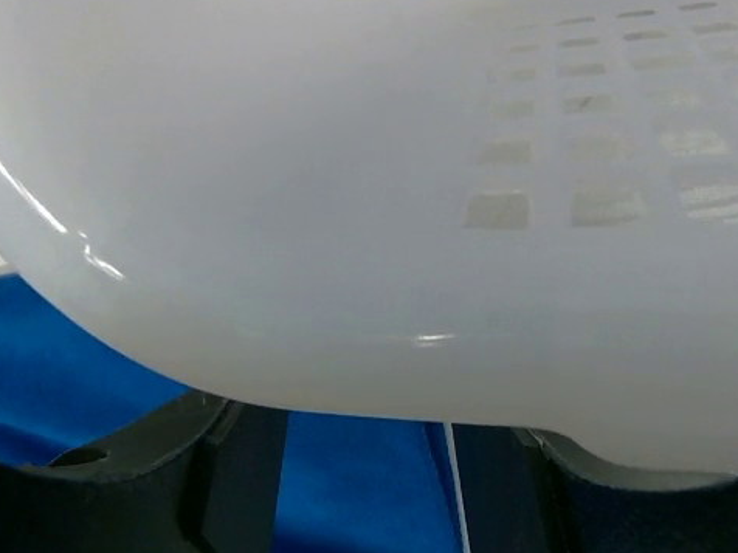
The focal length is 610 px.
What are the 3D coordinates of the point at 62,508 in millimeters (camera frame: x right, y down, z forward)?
(-23, 18, 46)

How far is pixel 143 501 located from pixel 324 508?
155 millimetres

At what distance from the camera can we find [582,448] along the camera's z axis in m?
0.079

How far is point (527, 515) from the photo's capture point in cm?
7.3

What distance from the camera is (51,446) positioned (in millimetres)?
223

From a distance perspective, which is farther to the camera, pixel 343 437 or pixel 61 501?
pixel 343 437

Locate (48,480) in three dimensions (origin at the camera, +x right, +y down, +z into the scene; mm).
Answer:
(-23, 14, 43)

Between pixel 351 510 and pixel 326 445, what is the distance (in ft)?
0.084

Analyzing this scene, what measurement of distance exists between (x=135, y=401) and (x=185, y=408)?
12.3cm

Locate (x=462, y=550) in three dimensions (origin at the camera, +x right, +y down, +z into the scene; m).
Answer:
(0.030, 0.087, 0.193)

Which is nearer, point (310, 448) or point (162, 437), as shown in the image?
point (162, 437)

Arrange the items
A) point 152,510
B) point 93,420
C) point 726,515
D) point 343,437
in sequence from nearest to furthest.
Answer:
point 726,515
point 152,510
point 343,437
point 93,420

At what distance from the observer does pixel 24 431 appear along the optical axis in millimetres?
224

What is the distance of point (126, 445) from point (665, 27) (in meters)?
0.131

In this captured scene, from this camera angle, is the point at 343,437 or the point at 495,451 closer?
the point at 495,451

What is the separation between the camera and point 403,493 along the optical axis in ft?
0.624

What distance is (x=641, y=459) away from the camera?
7.4 cm

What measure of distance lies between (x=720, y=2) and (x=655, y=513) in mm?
123

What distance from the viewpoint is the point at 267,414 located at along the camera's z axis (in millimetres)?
115

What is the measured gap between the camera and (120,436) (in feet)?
0.275

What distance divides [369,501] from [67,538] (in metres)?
0.157

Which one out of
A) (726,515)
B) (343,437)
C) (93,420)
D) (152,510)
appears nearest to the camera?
(726,515)

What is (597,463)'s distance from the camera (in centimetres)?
7.0
